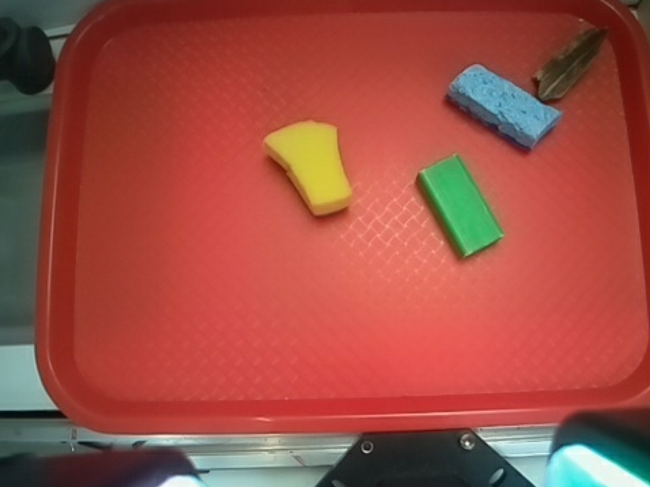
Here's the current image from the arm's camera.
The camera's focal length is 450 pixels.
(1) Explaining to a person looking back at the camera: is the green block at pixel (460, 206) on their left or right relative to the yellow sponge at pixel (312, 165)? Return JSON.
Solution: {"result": "left"}
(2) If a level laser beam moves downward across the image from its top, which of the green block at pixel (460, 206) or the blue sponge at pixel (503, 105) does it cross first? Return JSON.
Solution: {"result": "the blue sponge"}
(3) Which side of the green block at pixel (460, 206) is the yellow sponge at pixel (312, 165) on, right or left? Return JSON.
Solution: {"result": "left"}
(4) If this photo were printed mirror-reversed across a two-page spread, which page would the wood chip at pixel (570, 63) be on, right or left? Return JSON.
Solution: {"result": "left"}
